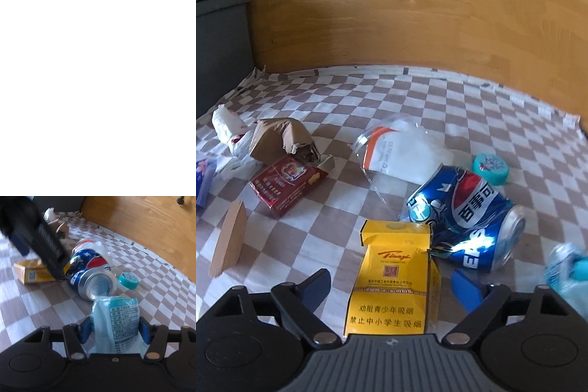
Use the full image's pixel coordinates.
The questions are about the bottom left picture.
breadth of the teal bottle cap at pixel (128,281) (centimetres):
4.9
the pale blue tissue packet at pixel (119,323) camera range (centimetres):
10.9
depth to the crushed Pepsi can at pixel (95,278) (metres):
0.191
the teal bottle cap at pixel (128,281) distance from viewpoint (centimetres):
29.4
